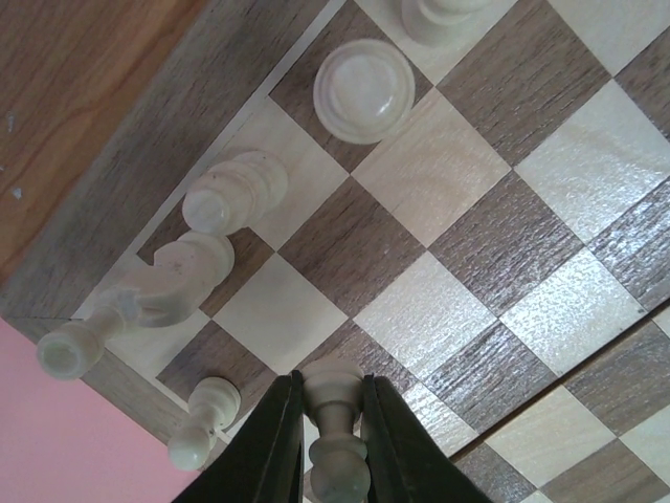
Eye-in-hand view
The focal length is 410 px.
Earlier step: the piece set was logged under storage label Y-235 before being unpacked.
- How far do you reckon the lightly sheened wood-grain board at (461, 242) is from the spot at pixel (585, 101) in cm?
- That's roughly 4.6 centimeters.
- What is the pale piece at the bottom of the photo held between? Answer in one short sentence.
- It is held between the two black gripper fingers.
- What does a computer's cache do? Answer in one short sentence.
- It keeps frequently used data close at hand so it can be reached faster.
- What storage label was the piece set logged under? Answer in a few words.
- Label Y-235
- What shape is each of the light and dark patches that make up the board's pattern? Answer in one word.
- Square
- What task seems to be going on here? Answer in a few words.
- Placing or moving chess pieces
